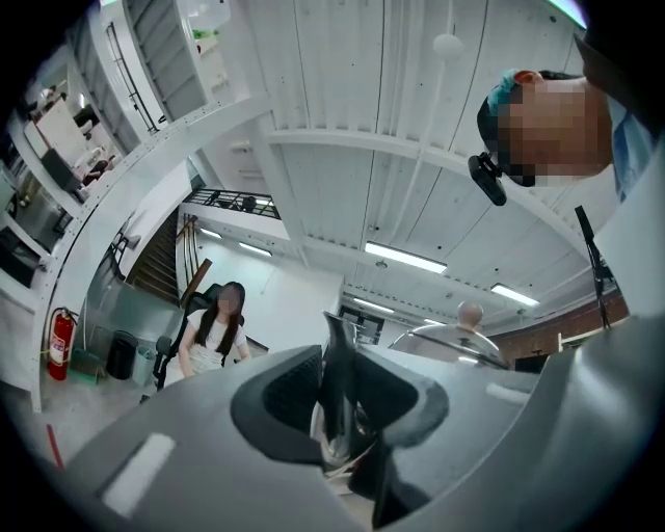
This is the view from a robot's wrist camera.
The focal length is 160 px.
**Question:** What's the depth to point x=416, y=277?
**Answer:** 2829 millimetres

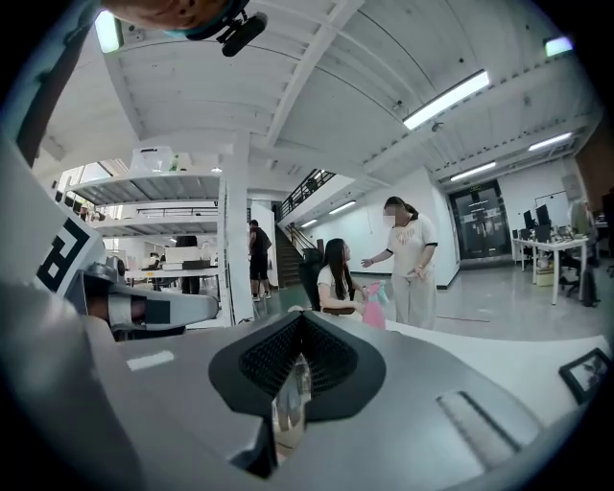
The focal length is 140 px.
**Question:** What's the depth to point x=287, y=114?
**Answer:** 1306 millimetres

